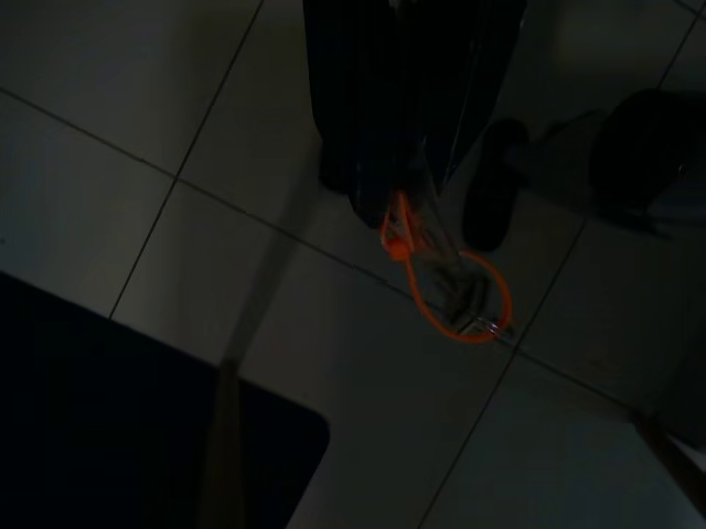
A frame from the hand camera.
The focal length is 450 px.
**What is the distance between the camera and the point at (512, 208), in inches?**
I'd estimate 27.5 in.

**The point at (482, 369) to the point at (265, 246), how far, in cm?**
About 39.2 cm.

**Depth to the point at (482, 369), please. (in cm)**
The depth is 69.5 cm.

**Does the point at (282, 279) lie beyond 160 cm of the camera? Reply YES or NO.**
NO

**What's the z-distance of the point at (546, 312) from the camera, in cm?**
Roughly 69.9 cm from the viewpoint.

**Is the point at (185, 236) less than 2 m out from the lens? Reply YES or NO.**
YES

